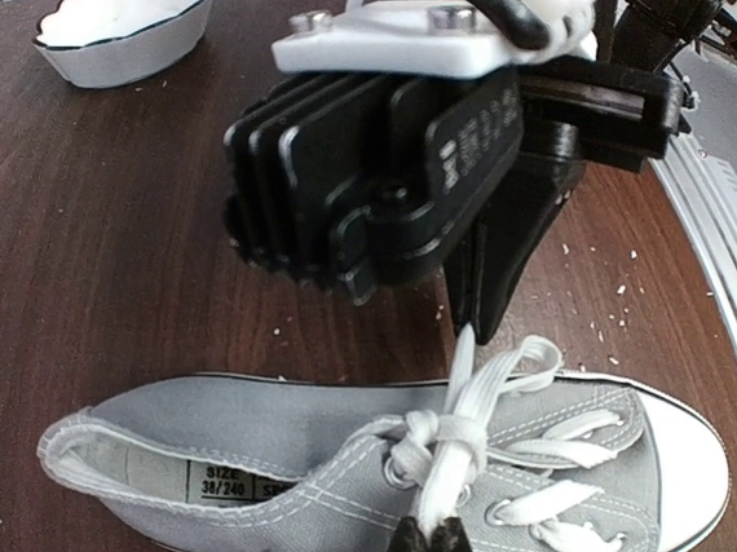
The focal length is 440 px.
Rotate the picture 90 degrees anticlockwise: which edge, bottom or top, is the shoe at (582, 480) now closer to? top
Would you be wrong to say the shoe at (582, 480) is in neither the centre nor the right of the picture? yes
